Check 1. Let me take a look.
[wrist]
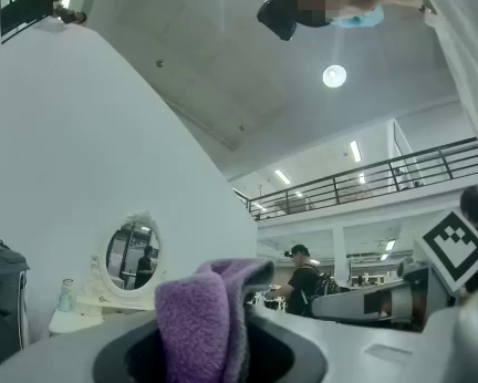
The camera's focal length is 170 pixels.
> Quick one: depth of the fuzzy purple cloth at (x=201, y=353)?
It's about 0.05 m away.
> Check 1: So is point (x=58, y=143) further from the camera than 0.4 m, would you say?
Yes
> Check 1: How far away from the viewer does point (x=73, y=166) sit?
Looks like 0.90 m.
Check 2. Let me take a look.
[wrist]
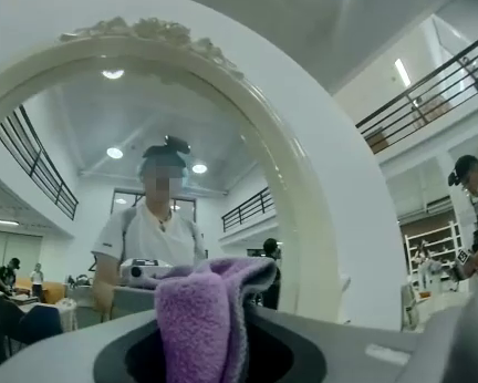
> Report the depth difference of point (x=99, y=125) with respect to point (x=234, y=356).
by 3.48 m
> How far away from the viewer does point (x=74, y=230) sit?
I'd say 3.76 m.
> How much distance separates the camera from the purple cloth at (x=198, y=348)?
Approximately 0.05 m.
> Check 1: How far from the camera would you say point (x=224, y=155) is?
It's 5.82 m away.
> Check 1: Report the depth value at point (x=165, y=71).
Somewhere near 3.89 m.
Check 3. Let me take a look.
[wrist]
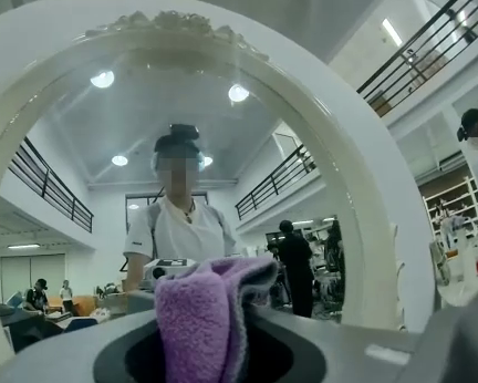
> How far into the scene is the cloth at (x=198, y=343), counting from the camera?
0.05 m from the camera.
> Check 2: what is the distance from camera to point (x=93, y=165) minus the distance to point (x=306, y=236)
by 4.34 m
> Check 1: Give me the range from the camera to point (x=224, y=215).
About 2.15 m from the camera.
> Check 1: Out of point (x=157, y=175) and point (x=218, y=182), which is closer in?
Pretty sure it's point (x=157, y=175).
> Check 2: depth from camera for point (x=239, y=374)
Close to 0.05 m.
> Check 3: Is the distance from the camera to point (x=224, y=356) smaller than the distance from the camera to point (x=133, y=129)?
Yes
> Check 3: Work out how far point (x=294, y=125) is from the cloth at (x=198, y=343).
Looks like 0.33 m.
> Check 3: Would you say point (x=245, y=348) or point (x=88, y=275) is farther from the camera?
Point (x=88, y=275) is deeper.
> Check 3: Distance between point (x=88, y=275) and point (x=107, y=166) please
~3.81 m
